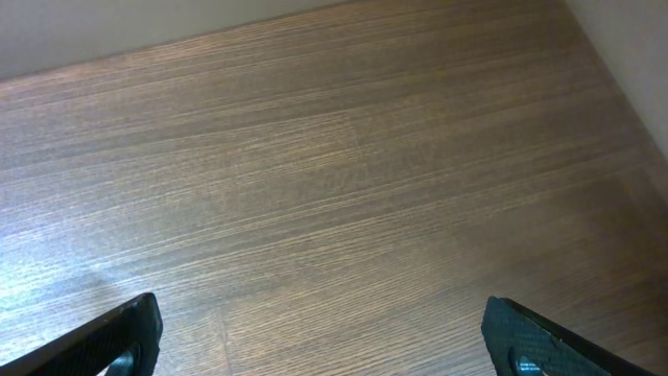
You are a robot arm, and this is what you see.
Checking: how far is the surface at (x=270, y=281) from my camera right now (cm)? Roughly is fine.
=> About 31 cm.
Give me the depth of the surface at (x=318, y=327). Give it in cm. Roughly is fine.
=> Its depth is about 30 cm.
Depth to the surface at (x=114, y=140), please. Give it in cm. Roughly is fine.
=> Depth: 34 cm.
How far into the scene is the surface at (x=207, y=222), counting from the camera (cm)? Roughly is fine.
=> About 32 cm from the camera.
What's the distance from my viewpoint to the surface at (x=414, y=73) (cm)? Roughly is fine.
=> 39 cm.
